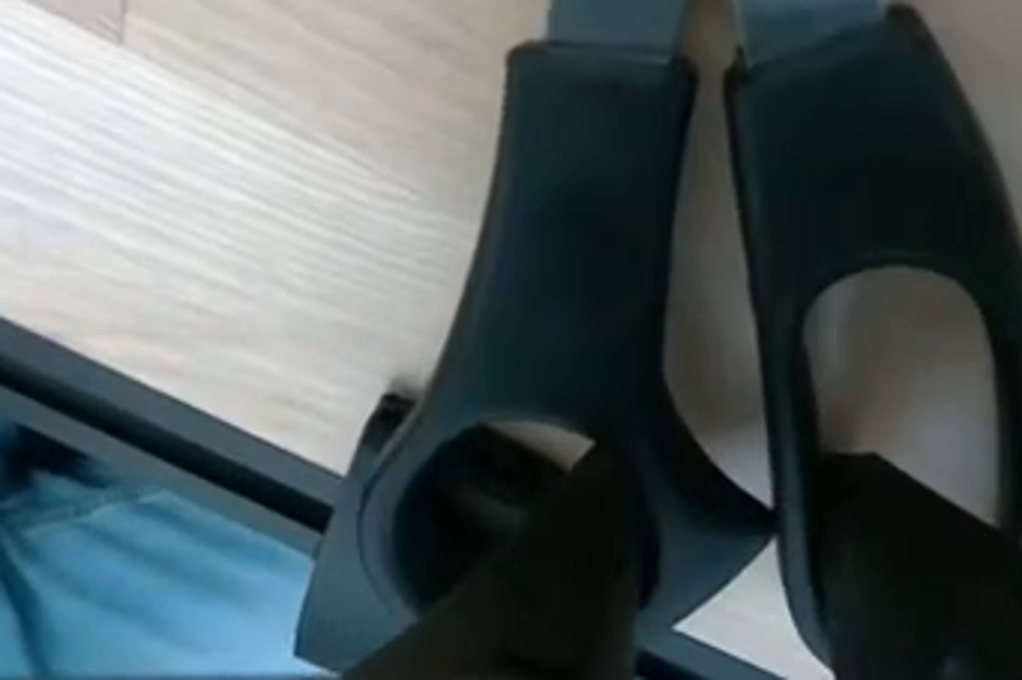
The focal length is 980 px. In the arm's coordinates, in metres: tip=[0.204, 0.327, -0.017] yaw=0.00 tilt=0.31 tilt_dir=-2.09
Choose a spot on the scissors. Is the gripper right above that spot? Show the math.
Scissors: at (558, 220)
Where the gripper would land: (720, 480)
Error right in the image ≈ -0.013 m
Error up in the image ≈ 0.041 m
Image right, in the arm's axes = (cos(yaw), sin(yaw)) = (cos(0.00), sin(0.00)) = (1.000, 0.000)
Image up, in the arm's axes = (-sin(yaw), cos(yaw)) = (0.000, 1.000)
Move = error right × image right + error up × image up = -0.013 × (1.000, 0.000) + 0.041 × (0.000, 1.000) = (-0.013, 0.041) m
Target = tip + move = (0.204, 0.327) + (-0.013, 0.041) = (0.191, 0.368) m
Distance to move = √((-0.013)² + 0.041²) = 0.043 m
Lined up (within 0.02 m)? 0.043 ≥ 0.02, so no
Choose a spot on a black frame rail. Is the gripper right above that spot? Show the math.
Black frame rail: at (112, 381)
Where the gripper would land: (720, 480)
Error right in the image ≈ -0.060 m
Error up in the image ≈ 0.017 m
Image right, in the arm's axes = (cos(yaw), sin(yaw)) = (cos(0.00), sin(0.00)) = (1.000, 0.000)
Image up, in the arm's axes = (-sin(yaw), cos(yaw)) = (0.000, 1.000)
Move = error right × image right + error up × image up = -0.060 × (1.000, 0.000) + 0.017 × (0.000, 1.000) = (-0.060, 0.017) m
Target = tip + move = (0.204, 0.327) + (-0.060, 0.017) = (0.144, 0.344) m
Distance to move = √((-0.060)² + 0.017²) = 0.062 m
Lined up (within 0.02 m)? 0.062 ≥ 0.02, so no
